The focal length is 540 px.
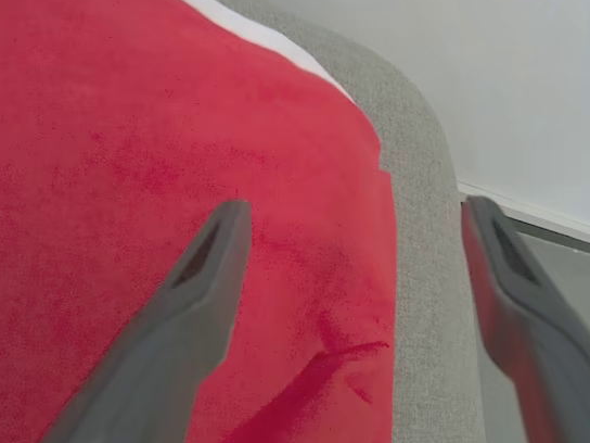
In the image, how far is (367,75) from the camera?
307 mm

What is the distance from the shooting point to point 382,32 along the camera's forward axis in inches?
17.33

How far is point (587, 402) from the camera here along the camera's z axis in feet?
0.208

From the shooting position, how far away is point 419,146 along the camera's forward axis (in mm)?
300

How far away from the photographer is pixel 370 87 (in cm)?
30.3

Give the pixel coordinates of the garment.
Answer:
[5, 180]
